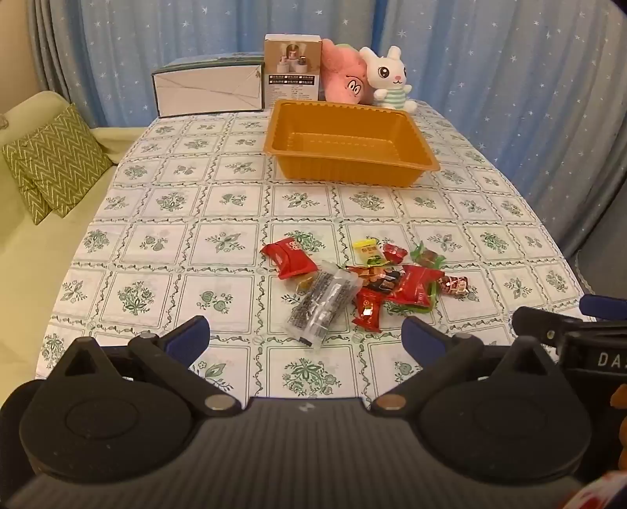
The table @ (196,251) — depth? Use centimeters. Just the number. 34.7
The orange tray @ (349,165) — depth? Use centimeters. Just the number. 40.7
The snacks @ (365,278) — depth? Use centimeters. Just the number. 31.1
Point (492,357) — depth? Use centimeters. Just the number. 8.1
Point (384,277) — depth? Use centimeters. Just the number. 30.5
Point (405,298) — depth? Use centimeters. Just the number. 27.5
